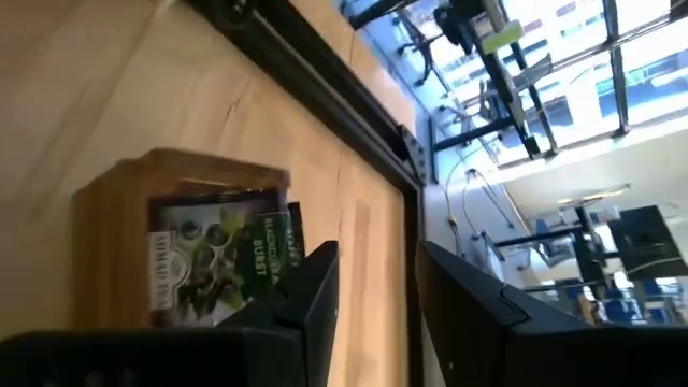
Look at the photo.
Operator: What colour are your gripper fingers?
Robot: Black
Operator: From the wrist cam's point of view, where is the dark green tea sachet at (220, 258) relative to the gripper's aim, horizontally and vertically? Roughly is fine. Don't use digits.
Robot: sixty-one millimetres to the left / fifteen millimetres down
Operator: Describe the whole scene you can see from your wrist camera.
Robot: Your gripper is over a wooden work surface, near a small open container holding printed packets with pictures of berries and leaves. A dark metal frame runs along the edge of the surface. Beyond it is a bright room with large windows, cables and other equipment, all seen at a tilt.
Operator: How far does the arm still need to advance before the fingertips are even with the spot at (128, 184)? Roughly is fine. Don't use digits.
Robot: twenty-five millimetres
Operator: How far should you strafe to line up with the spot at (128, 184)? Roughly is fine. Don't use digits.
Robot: ninety-three millimetres to the left
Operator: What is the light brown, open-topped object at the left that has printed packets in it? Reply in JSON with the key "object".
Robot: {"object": "wooden box"}
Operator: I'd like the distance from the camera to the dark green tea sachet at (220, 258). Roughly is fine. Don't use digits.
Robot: one hundred thirty-five millimetres
